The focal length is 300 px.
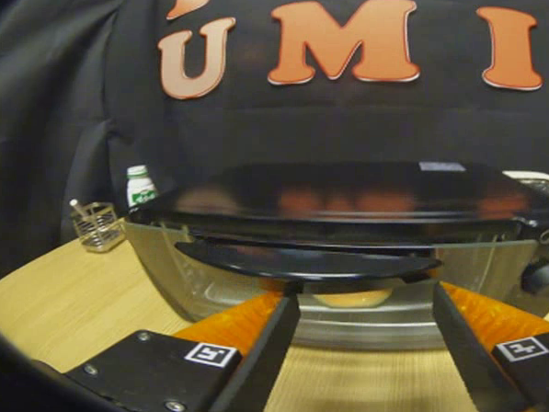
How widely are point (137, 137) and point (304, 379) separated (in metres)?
1.07

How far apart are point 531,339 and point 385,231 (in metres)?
0.11

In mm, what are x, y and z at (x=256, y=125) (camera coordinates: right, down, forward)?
(-62, -262, 846)

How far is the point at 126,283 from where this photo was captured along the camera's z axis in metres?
0.43

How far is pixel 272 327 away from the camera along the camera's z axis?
0.11 meters

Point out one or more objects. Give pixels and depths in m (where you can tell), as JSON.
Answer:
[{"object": "long black handle", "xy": [309, 261]}, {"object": "clear glass holder", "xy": [96, 224]}, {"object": "black knob", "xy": [544, 276], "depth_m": 0.131}, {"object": "wooden table", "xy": [42, 303]}, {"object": "white bottle", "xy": [139, 185], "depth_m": 0.499}, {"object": "black toaster oven", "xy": [355, 197]}]

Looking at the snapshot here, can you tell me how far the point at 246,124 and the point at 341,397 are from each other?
808 mm

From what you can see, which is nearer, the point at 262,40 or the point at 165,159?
the point at 262,40

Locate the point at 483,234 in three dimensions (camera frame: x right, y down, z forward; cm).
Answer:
(12.1, 2.2, 14.6)

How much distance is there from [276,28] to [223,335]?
0.86m

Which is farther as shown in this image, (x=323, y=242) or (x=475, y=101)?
(x=475, y=101)

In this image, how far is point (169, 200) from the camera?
0.789 ft

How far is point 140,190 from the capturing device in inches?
19.62

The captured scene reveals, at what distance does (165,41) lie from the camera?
0.85 metres

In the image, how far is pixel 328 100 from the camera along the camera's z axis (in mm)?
745

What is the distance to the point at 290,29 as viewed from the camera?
27.44 inches

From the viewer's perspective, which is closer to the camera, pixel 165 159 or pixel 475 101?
pixel 475 101

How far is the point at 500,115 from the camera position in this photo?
1.905 ft
